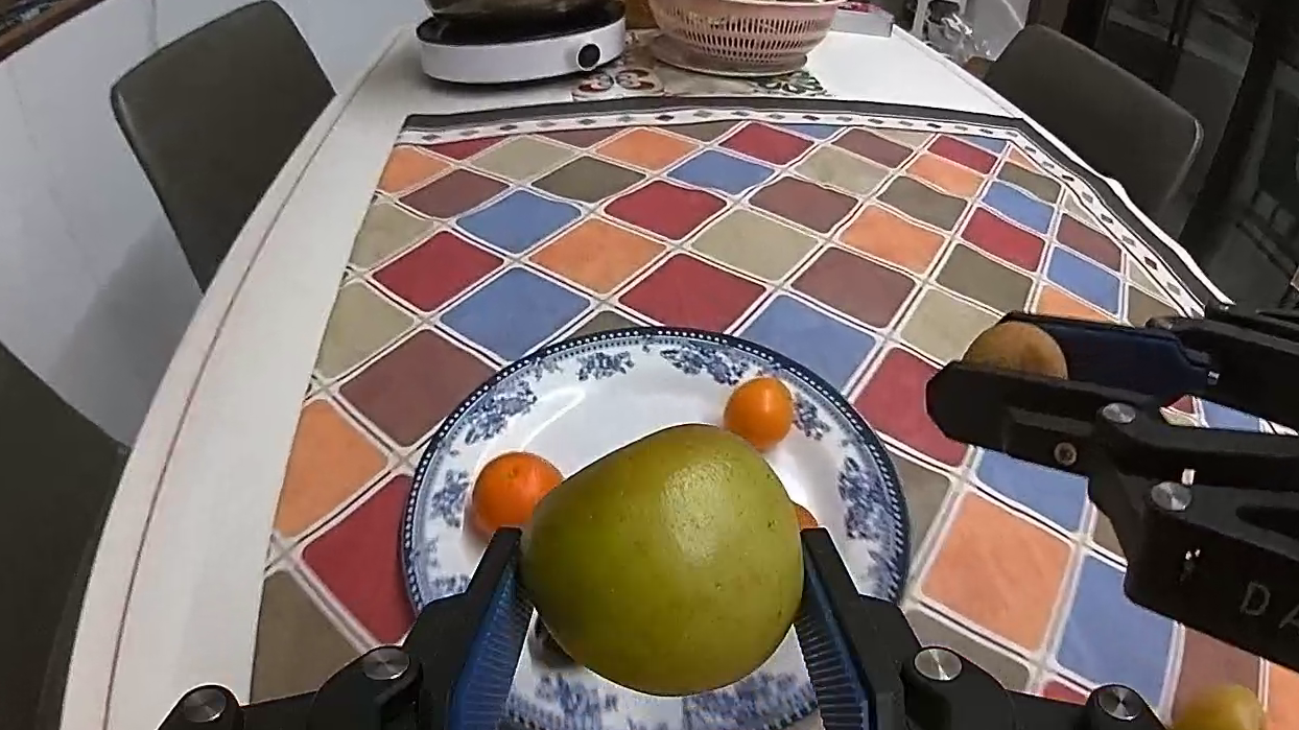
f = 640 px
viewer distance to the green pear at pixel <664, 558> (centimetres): 9
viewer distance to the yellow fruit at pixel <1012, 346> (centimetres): 13
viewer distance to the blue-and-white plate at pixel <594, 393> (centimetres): 32
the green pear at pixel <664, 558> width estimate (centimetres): 4
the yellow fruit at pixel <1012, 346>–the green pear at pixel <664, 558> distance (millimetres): 93
